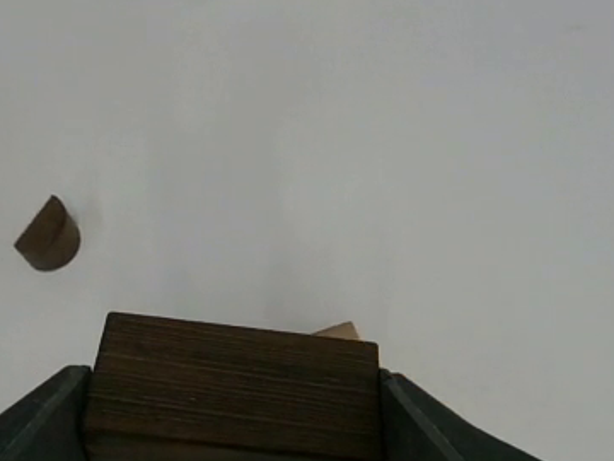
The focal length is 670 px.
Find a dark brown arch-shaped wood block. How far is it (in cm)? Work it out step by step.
Position in the image: (237, 395)
Edge pixels: (90, 399), (379, 432)
Size in pixels = sqrt((379 - 90)**2 + (432 - 399)**2) = 291 px
Physical size ~ 5.8 cm
Distance from the camera = focal length * physical size / size in pixels = 670 * 5.8 / 291 = 13.4 cm
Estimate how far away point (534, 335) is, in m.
0.34
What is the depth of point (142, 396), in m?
0.13
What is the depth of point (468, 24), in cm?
41.9
